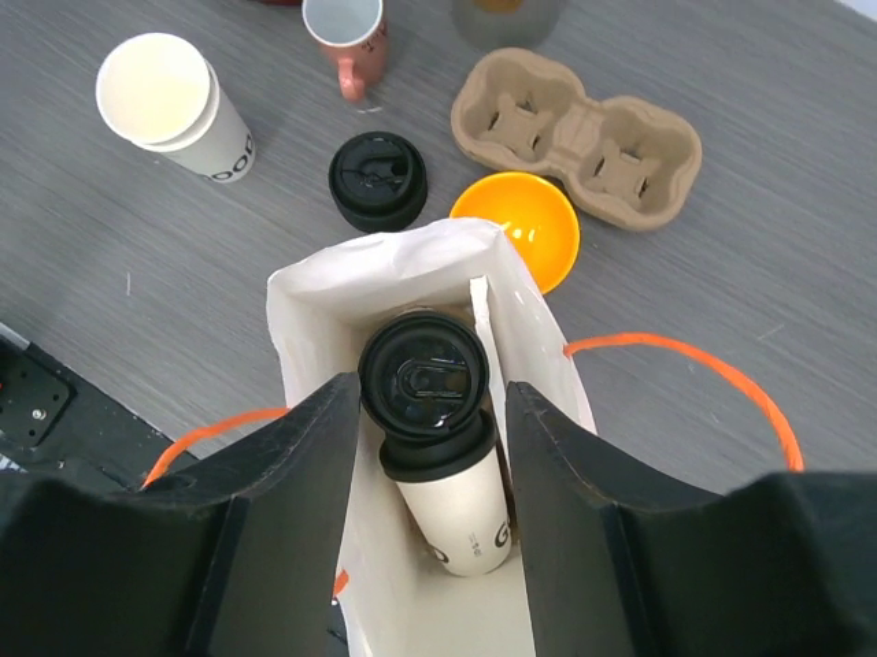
What is the current distance between the fingertips and the yellow bowl @ x=537, y=218? Report lengths in mm. No need to be exact. Just the number. Answer: 354
I need to center on the white paper bag @ x=406, y=608. Shift left or right? Answer: left
Work out how far left or right the black lid @ x=376, y=171 is from the claw. Report lengths in mm. No need to be exact. Answer: 57 left
From fingertips to the brown pulp cup carrier @ x=625, y=156, what's the distance? Report lengths in mm. No need to be exact. Just the number. Answer: 424
How much more forward travel do the fingers need to be level with the black lid @ x=376, y=171? Report lengths in mm. No need to be exact. Just the number. Answer: 334
